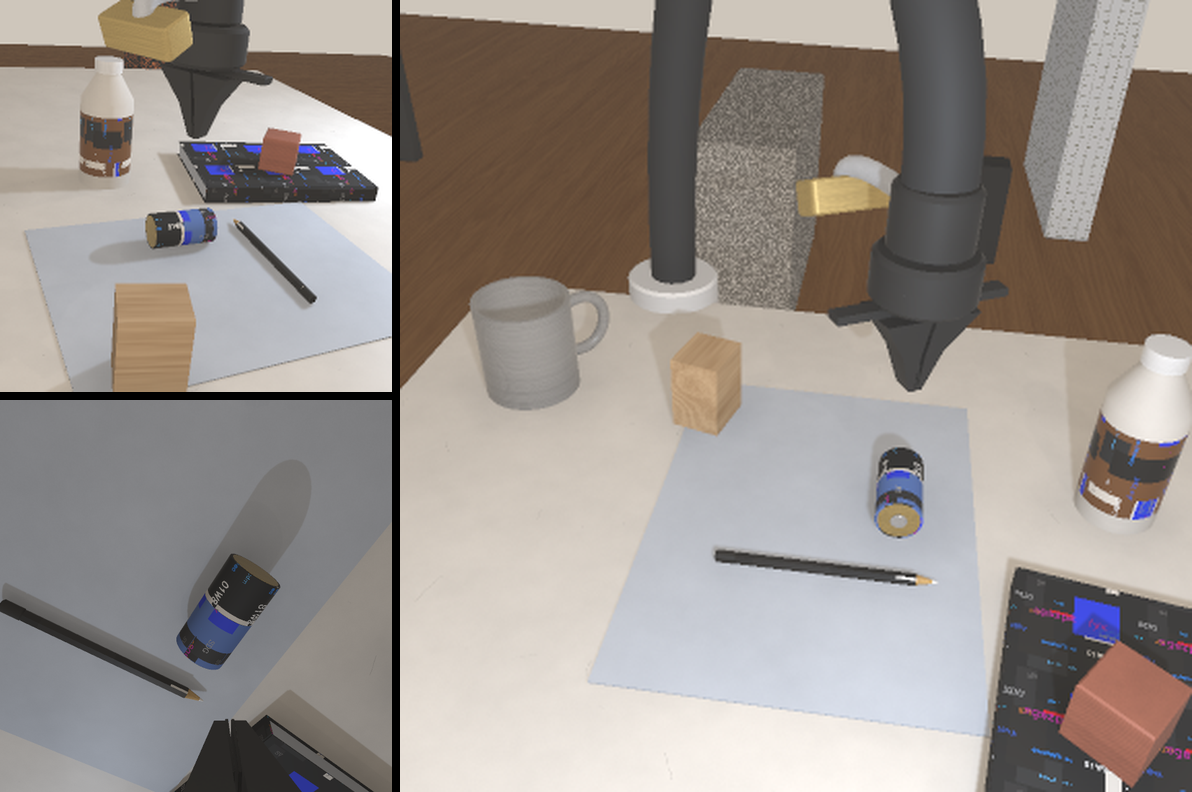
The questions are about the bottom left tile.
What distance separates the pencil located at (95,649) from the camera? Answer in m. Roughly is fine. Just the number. 0.22
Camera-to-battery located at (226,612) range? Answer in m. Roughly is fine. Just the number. 0.18
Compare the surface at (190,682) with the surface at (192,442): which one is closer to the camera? surface at (192,442)
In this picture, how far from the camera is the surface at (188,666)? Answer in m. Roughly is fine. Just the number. 0.23
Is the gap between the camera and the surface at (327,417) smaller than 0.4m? yes
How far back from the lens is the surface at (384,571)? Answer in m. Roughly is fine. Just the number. 0.20
